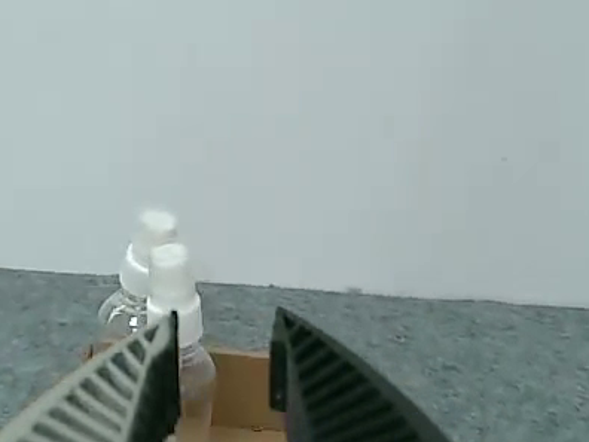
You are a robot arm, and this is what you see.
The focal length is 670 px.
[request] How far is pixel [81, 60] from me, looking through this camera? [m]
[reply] 0.461 metres.
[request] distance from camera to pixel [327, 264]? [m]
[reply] 0.541 metres.
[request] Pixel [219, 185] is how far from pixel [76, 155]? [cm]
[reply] 11.0 centimetres.
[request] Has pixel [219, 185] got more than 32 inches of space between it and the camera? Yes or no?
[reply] No.
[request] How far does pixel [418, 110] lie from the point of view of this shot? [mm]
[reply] 501 millimetres.
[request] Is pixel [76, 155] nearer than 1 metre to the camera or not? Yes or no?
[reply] Yes.
